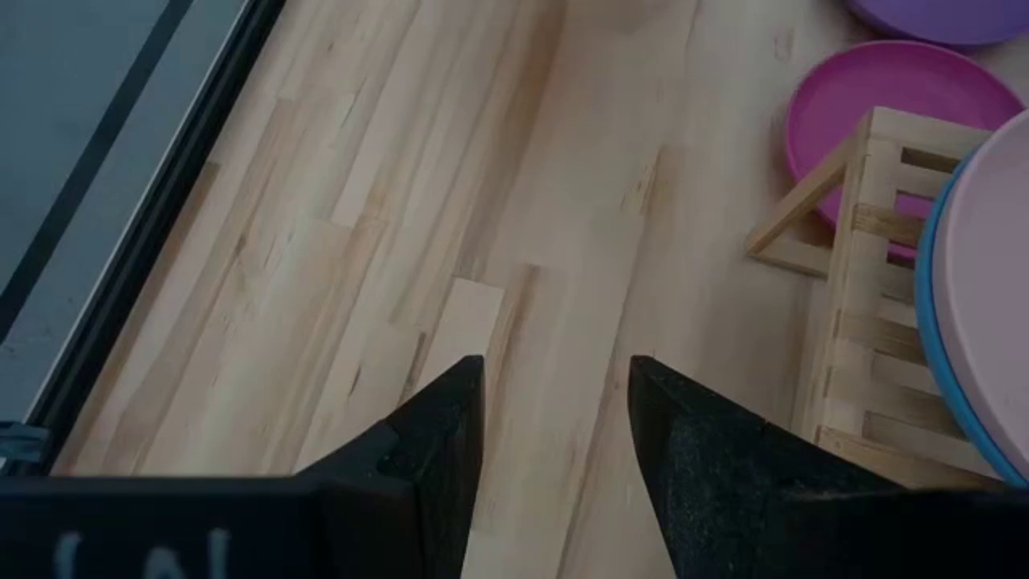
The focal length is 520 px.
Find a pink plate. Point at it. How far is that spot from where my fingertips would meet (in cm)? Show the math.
Where the fingertips would meet: pixel (565, 385), depth ≈ 11.0 cm
Pink plate: pixel (912, 78), depth ≈ 44.3 cm
Ahead = object depth - fingertip depth = 44.3 - 11.0 = 33.3 cm
Right of the fingertips ≈ 33.0 cm
Down from the fingertips ≈ -20.5 cm
Straight-line distance = sqrt(ahead^2 + right^2 + down^2) = sqrt(33.3^2 + 33.0^2 + (-20.5)^2) = 51.2 cm
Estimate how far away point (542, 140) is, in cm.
45.3
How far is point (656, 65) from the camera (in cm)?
47.0
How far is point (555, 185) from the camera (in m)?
0.440
